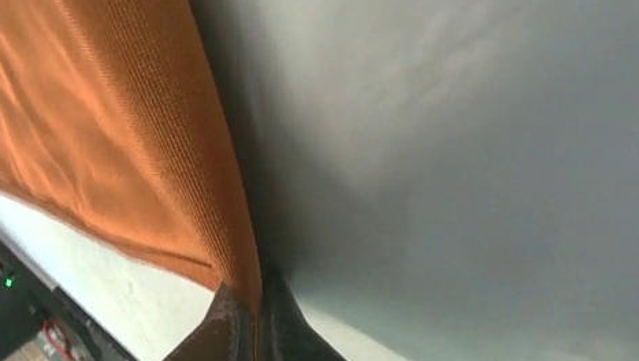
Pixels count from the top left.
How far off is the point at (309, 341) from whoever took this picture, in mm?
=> 97
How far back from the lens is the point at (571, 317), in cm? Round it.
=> 9
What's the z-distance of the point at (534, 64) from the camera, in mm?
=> 67
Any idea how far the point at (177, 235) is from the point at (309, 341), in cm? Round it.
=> 7
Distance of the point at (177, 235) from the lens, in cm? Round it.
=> 16
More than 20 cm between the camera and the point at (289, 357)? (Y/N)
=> N
